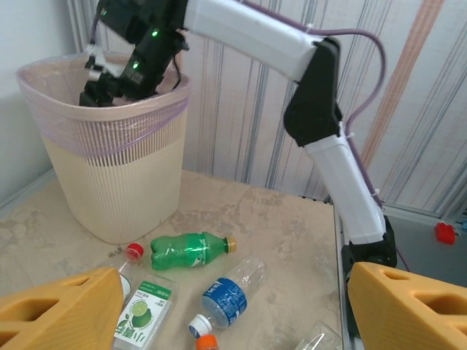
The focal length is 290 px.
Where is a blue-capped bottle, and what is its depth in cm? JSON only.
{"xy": [226, 299], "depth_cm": 43.1}
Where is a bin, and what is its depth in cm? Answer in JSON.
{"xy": [115, 156], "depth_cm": 44.2}
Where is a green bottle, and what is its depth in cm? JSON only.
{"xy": [188, 249], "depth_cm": 51.4}
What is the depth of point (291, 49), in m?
0.360
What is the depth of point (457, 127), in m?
0.642
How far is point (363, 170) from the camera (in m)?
0.442
